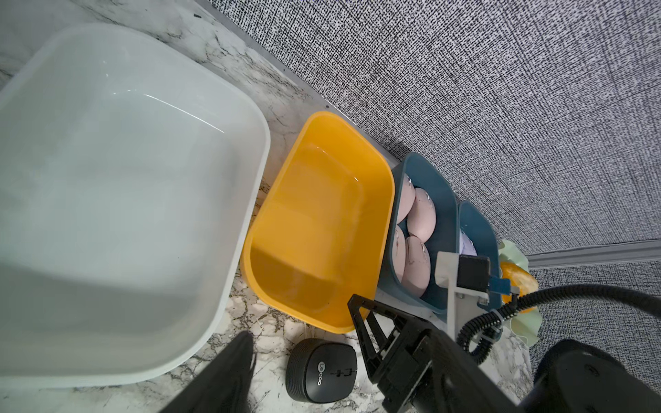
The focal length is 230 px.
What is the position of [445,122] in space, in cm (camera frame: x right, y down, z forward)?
(20.1, -15.2, 42.8)

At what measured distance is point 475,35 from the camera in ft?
1.03

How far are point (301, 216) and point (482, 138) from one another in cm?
37.4

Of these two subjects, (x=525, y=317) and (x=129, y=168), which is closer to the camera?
(x=129, y=168)

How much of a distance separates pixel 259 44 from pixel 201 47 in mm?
100

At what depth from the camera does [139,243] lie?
0.21 metres

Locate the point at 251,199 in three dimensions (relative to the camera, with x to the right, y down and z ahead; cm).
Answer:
(-8.0, -0.9, 21.5)

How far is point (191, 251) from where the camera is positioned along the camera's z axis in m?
0.23

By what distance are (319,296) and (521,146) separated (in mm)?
451

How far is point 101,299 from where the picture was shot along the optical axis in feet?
0.62

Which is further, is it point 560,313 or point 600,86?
point 560,313

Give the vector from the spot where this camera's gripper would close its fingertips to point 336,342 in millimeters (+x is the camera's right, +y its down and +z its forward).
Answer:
(-2, 99, 183)

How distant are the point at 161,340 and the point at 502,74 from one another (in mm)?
520

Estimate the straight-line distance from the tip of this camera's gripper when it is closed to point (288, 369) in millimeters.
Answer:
193

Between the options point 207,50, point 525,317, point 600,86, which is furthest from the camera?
point 525,317

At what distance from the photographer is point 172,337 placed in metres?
0.21

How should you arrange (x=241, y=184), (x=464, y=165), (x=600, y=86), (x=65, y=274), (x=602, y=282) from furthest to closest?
(x=602, y=282), (x=464, y=165), (x=600, y=86), (x=241, y=184), (x=65, y=274)

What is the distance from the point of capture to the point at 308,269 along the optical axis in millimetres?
300

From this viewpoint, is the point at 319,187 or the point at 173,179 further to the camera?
the point at 319,187

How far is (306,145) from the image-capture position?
1.116ft

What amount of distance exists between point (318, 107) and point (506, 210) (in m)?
0.53

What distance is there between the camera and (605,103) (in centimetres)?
34.6

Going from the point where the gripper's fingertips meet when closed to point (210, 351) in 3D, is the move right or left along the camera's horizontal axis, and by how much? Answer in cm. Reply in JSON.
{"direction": "left", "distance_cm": 12.2}

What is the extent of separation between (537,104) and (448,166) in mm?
175

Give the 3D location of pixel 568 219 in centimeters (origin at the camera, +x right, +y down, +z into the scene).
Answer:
(57.2, 2.0, 57.0)

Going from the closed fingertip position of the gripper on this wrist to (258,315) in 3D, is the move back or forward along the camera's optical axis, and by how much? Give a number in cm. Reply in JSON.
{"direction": "forward", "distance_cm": 15.9}

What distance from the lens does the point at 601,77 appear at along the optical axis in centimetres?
32.2
